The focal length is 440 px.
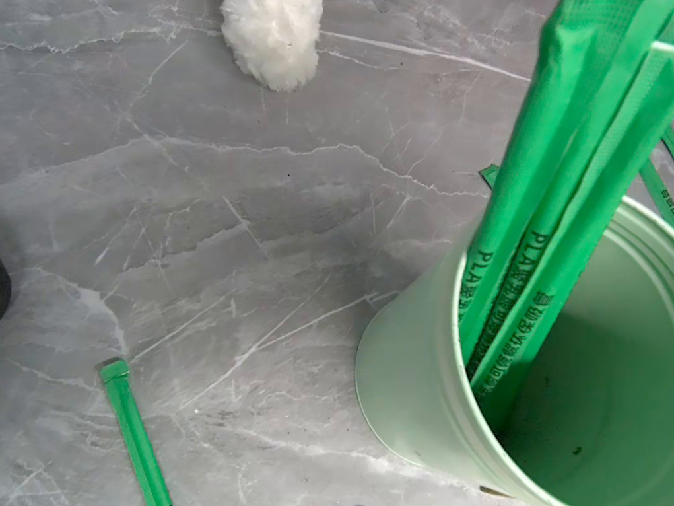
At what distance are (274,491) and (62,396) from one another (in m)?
0.129

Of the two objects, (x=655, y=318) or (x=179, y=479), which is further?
(x=179, y=479)

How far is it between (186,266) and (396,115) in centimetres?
18.4

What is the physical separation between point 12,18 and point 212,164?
16.8cm

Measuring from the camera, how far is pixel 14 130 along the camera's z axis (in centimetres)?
29.6

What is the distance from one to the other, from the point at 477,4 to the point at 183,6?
0.785 ft

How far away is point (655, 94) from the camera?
10.4cm

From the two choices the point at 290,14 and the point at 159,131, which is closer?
the point at 290,14

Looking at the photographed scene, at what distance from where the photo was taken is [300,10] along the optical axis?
0.291 meters

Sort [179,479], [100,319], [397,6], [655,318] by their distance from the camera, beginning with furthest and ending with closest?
[397,6] > [100,319] > [179,479] > [655,318]

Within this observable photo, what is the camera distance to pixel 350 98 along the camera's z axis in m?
0.339

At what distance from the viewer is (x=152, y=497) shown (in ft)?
0.788

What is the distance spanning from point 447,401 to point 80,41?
334 millimetres

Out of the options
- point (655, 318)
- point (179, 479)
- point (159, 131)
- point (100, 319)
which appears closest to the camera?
point (655, 318)

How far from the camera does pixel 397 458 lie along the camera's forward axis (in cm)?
26.3

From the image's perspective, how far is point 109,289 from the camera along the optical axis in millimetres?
273

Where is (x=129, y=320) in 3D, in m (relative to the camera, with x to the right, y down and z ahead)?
(-0.124, 0.039, 0.268)

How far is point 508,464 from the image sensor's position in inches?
4.82

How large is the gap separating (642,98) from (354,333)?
20.6 cm

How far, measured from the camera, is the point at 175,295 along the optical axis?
0.277 m

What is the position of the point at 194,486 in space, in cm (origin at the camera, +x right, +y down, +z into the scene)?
(-8.0, 12.3, 24.5)

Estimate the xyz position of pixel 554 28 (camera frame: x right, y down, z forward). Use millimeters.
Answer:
(47, -45, 96)

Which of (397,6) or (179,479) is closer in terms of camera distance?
(179,479)
